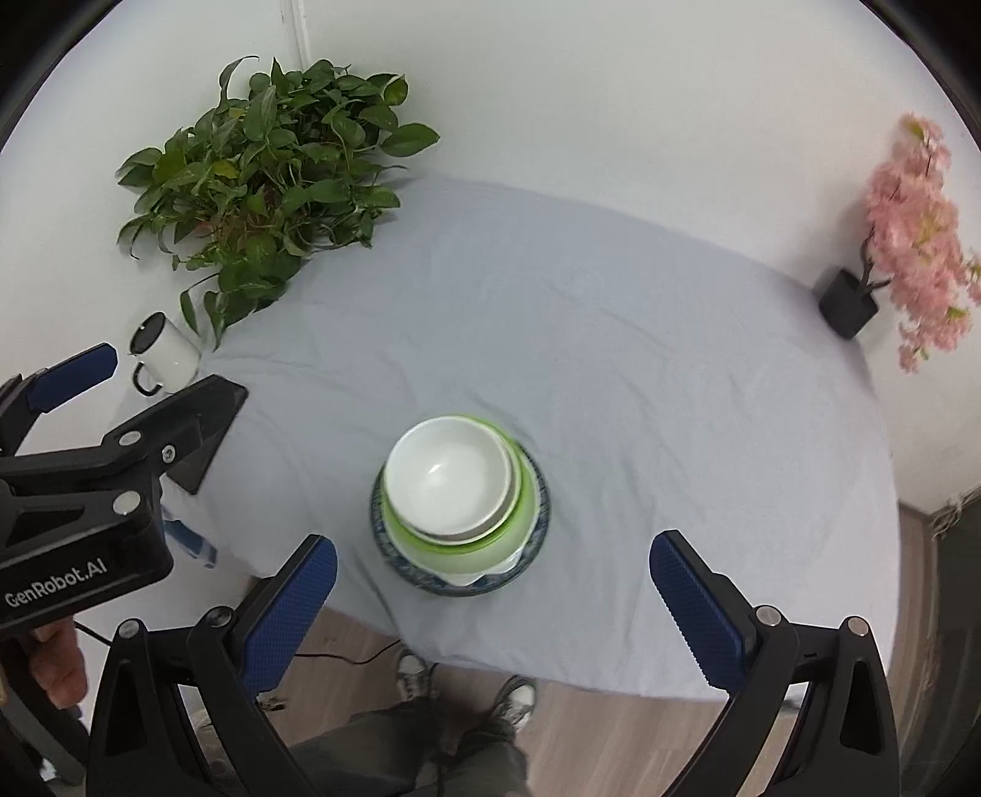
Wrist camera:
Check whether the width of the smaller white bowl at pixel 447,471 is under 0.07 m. nope
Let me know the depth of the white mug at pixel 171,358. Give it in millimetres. 480 mm
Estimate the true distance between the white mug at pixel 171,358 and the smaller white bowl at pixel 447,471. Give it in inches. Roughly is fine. 22 in
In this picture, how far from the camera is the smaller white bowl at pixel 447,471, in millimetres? 368 mm
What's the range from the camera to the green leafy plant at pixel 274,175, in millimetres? 505 mm
